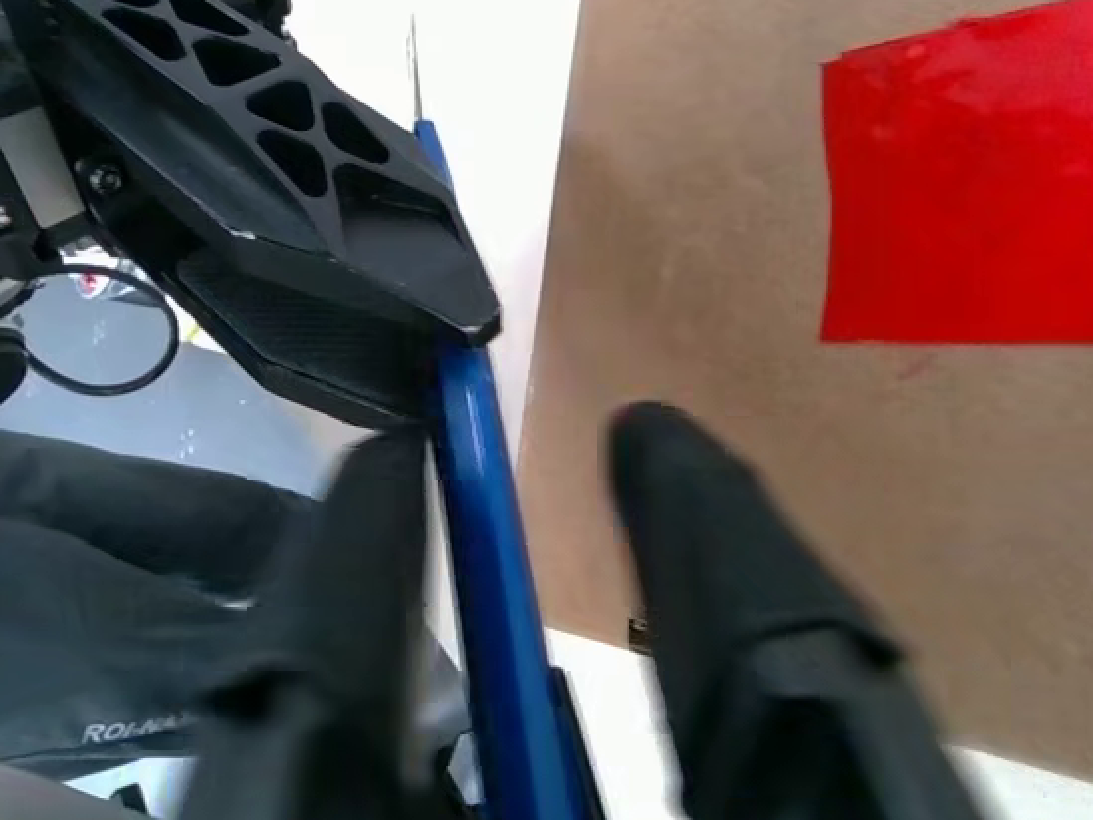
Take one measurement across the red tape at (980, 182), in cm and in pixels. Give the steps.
True size ≈ 4.3 cm
Endpoints: (980, 20), (980, 343)
Apparent size = 343 - 20 = 323 px
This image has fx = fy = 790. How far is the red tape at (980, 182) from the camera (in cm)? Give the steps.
Distance = focal length × true size / apparent size = 790 × 4.3 / 323 = 10.5 cm
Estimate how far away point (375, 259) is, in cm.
9.2
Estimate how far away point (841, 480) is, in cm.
10.6
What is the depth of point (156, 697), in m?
0.628
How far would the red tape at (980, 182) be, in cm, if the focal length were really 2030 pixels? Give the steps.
Distance = focal length × true size / apparent size = 2030 × 4.3 / 323 = 27.0 cm
